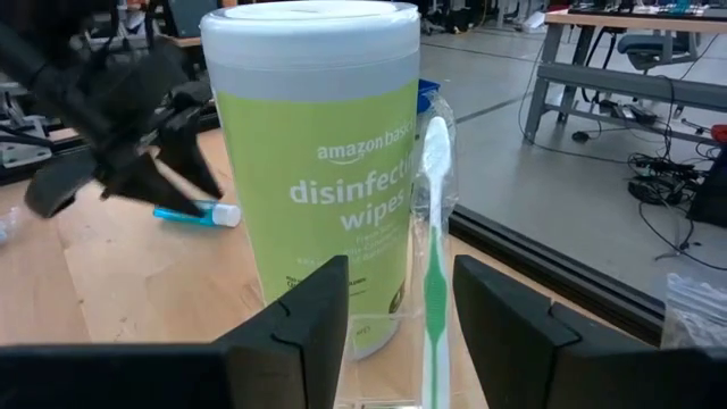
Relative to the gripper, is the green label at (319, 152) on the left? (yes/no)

yes

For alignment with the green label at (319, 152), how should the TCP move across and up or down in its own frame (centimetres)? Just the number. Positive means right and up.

(-3.1, 2.0)

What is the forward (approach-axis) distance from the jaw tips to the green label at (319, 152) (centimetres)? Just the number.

6.5

